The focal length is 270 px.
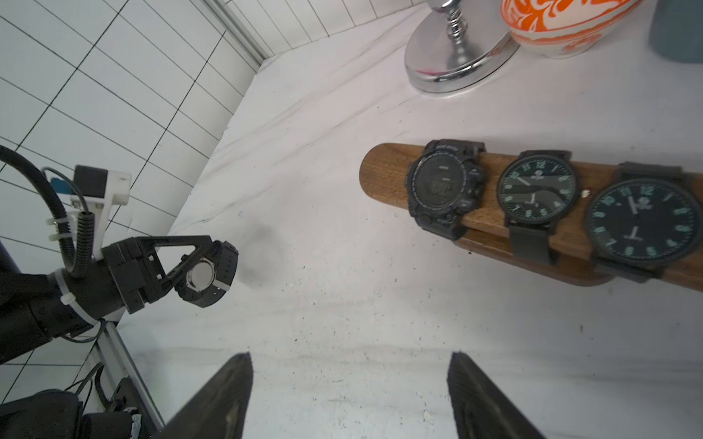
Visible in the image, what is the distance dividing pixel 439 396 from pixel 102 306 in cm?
32.8

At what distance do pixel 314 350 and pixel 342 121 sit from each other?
12.46 inches

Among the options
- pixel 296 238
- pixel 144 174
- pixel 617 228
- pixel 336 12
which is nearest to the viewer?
pixel 617 228

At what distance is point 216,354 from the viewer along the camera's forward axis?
37.9 centimetres

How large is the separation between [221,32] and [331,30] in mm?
316

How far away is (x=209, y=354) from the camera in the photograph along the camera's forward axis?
386 millimetres

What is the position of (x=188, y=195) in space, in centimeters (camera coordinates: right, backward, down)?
(-42.2, -69.2, -5.7)

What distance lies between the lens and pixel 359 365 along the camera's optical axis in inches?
10.46

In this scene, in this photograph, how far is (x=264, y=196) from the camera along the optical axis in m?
0.47

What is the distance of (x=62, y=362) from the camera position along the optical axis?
558 millimetres

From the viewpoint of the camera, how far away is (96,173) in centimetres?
27.4

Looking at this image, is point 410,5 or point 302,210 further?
point 410,5

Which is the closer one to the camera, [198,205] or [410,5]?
[410,5]

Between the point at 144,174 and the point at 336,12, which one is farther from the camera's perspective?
the point at 144,174

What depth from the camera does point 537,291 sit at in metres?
0.21

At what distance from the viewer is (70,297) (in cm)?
25.3

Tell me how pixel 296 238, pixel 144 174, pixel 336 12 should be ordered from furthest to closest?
pixel 144 174 → pixel 336 12 → pixel 296 238

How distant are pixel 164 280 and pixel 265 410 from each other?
0.17 meters

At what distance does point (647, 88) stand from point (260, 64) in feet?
2.70

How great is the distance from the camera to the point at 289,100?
569 millimetres

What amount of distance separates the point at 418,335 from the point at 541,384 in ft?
0.30

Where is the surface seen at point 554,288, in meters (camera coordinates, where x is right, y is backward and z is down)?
(0.155, -0.209, 0.049)

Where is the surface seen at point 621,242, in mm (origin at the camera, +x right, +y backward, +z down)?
(133, -135, 10)
